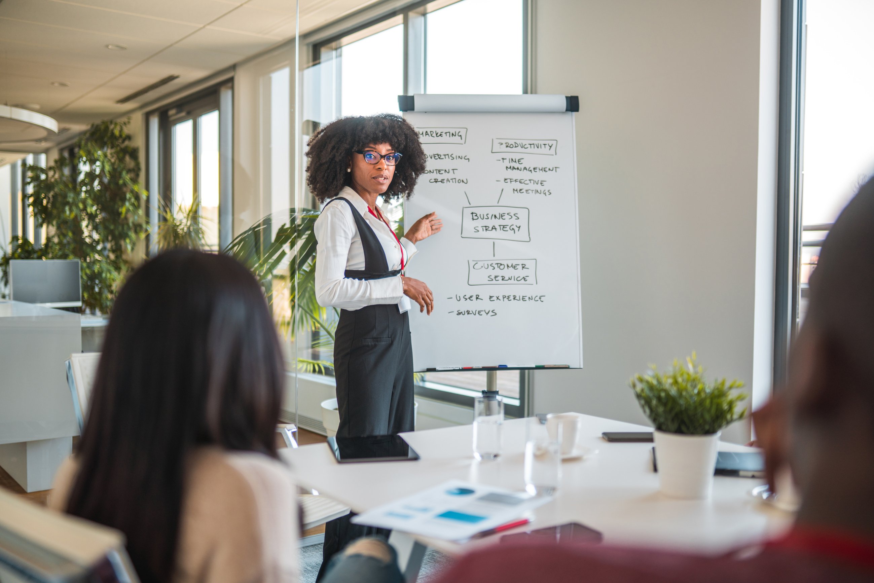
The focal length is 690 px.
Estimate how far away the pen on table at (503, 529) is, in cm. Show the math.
Edge pixels: (470, 538), (529, 519)
Real size ≈ 9.8 cm
Apparent size = √((529 - 470)² + (538 - 519)²) = 62 px
Distance = focal length × real size / apparent size = 690 × 9.8 / 62 = 109.1 cm
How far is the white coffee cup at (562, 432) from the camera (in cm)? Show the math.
Edge pixels: (563, 413), (563, 456)
Real size ≈ 9.8 cm
Apparent size = 456 - 413 = 43 px
Distance = focal length × real size / apparent size = 690 × 9.8 / 43 = 157.3 cm
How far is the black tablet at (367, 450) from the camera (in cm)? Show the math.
Edge pixels: (331, 450), (411, 447)
Real size ≈ 18.5 cm
Apparent size = √((411 - 331)² + (450 - 447)²) = 80 px
Distance = focal length × real size / apparent size = 690 × 18.5 / 80 = 159.6 cm
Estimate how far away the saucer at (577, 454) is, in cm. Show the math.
Edge pixels: (563, 461), (593, 448)
Real size ≈ 7.5 cm
Apparent size = √((593 - 563)² + (461 - 448)²) = 33 px
Distance = focal length × real size / apparent size = 690 × 7.5 / 33 = 156.8 cm
